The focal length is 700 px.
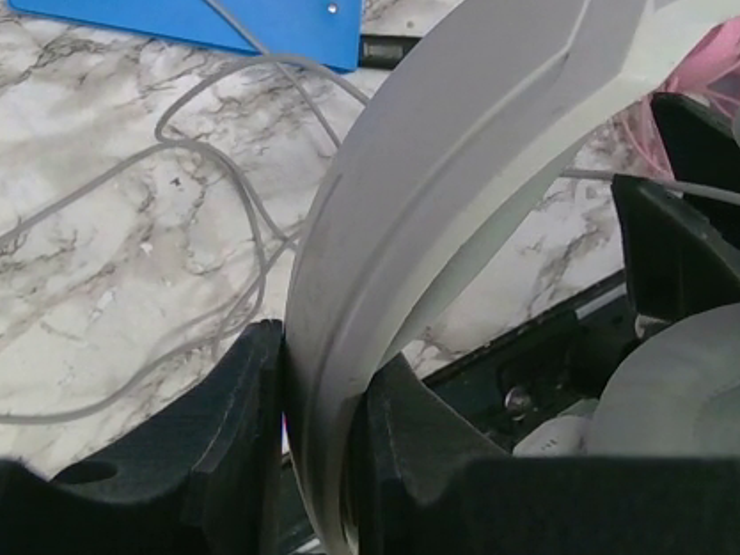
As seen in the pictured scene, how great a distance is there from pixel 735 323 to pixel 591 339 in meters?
0.451

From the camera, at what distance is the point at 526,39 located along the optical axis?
0.320 ft

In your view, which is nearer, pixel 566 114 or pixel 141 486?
pixel 141 486

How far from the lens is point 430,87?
10.6cm

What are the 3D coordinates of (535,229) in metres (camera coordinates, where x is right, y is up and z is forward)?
(0.149, 0.044, 0.631)

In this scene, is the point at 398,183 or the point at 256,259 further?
the point at 256,259

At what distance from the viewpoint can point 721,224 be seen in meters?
0.332

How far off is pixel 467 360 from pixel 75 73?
0.376m

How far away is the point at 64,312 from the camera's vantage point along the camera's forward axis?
423 mm

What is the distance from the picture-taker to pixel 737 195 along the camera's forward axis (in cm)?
31.8

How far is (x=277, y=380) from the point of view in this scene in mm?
113

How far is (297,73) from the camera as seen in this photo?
0.490 m

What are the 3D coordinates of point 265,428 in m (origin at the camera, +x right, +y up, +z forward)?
(-0.015, -0.021, 0.099)

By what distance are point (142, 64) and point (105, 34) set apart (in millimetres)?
28

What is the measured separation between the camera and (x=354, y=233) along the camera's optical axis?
0.351 feet

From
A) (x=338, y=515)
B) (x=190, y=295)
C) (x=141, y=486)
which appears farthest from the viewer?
(x=190, y=295)

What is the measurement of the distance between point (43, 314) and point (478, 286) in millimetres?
343

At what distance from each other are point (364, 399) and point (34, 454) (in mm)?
390

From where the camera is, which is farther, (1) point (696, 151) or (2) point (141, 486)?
(1) point (696, 151)

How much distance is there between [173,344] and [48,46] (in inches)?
7.90

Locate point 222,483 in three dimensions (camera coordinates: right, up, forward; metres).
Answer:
(-0.015, -0.020, 0.069)

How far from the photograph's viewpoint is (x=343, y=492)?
119 millimetres

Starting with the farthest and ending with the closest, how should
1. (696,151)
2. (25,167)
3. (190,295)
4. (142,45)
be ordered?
1. (190,295)
2. (142,45)
3. (25,167)
4. (696,151)
